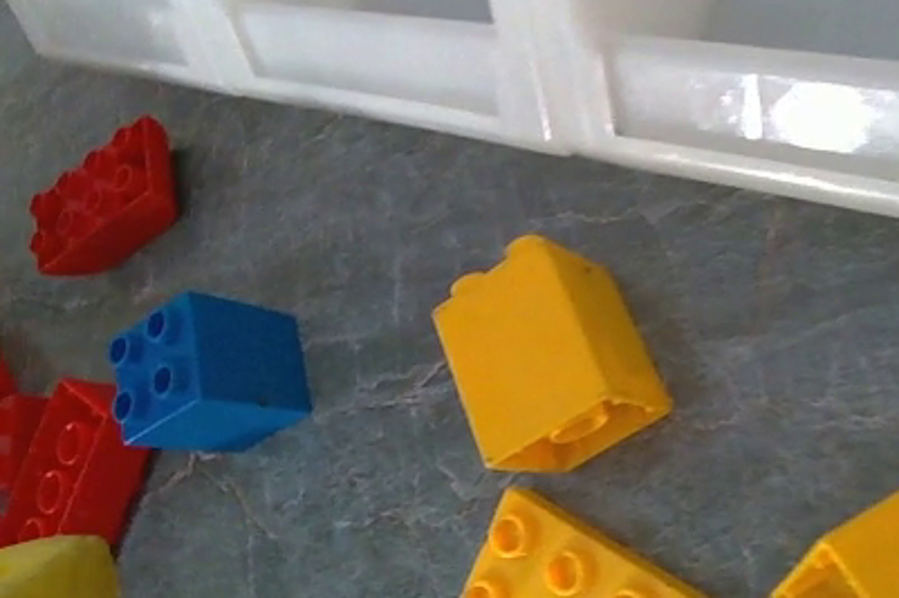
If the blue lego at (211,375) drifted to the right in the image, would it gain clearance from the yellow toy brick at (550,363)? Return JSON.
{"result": "no"}
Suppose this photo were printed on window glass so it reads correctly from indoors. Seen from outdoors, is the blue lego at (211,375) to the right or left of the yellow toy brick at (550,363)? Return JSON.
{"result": "right"}
